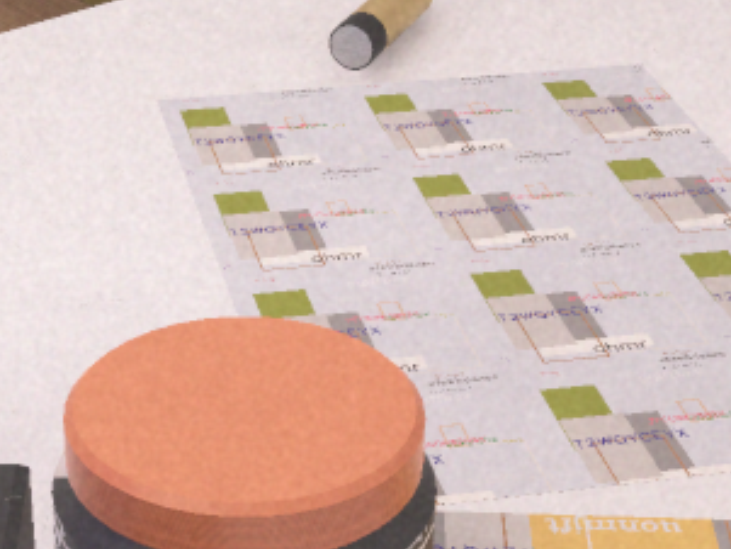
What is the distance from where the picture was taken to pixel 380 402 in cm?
40.9

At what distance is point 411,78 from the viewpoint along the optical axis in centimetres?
83.3

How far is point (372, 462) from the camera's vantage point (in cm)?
38.9

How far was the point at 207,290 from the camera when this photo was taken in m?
0.669

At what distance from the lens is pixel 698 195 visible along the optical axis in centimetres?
74.4

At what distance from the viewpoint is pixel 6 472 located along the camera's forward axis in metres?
0.335
